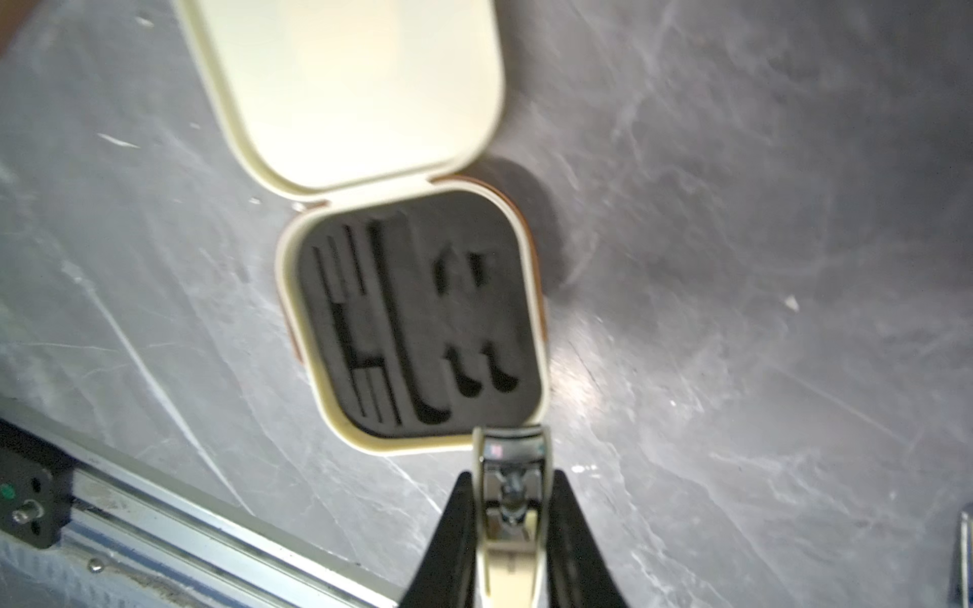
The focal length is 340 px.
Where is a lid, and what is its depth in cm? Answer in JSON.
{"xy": [356, 93], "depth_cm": 13.5}
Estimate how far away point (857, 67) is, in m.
0.12
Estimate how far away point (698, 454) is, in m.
0.16
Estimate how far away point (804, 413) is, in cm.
14.7
